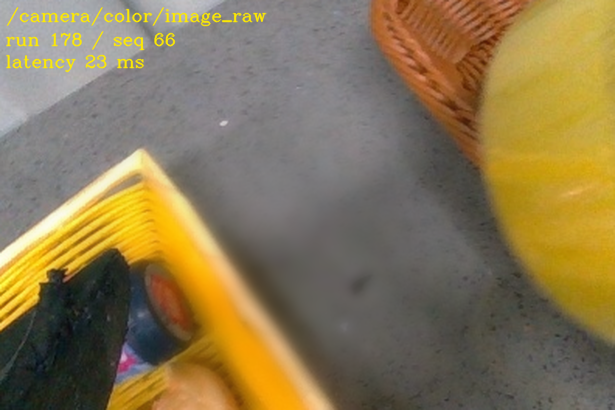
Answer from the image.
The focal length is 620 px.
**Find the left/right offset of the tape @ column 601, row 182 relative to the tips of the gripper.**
Right: 6.1 cm.

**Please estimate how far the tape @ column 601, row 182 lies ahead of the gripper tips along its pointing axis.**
5.3 cm.

